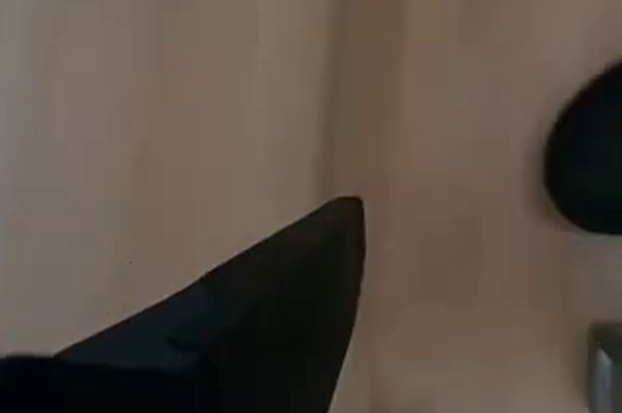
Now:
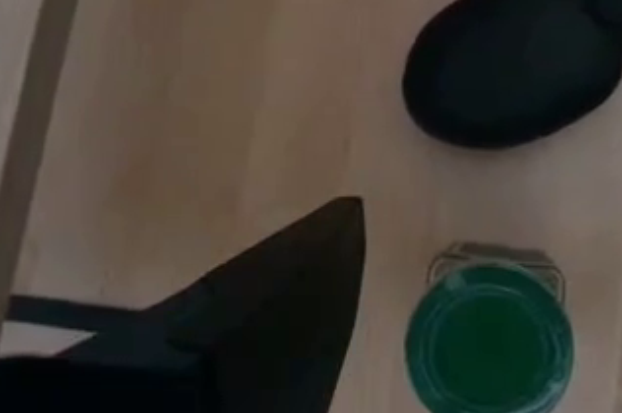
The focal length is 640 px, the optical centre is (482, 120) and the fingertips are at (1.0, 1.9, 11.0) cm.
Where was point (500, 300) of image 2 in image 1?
out of view
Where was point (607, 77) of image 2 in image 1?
out of view
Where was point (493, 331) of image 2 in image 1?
out of view
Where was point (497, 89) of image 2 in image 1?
out of view
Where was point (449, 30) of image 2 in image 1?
[580, 117]
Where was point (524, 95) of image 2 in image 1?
out of view
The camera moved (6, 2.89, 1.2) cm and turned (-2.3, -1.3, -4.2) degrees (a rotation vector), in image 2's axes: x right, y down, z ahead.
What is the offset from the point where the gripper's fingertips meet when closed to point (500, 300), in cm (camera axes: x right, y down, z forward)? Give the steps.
Same point in image 1: out of view, so can't triangulate
Depth ≈ 16.7 cm
Right of the camera = (x - centre x) * depth / focal length = (500 - 482) * 16.7 / 640 = 0.5 cm
Down from the camera = (y - centre y) * depth / focal length = (300 - 120) * 16.7 / 640 = 4.7 cm
Offset = (right, down, depth) - fingertips = (0.5, 4.7, 16.7) - (1.0, 1.9, 11.0) = (-0.5, 2.8, 5.7) cm
Between the fingers? no
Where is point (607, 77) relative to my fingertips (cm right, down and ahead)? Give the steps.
Same point in image 1: out of view, so can't triangulate
Depth ≈ 26.8 cm
Right of the camera = (x - centre x) * depth / focal length = (607 - 482) * 26.8 / 640 = 5.2 cm
Down from the camera = (y - centre y) * depth / focal length = (77 - 120) * 26.8 / 640 = -1.8 cm
Offset = (right, down, depth) - fingertips = (5.2, -1.8, 26.8) - (1.0, 1.9, 11.0) = (4.2, -3.7, 15.8) cm
Between the fingers? no
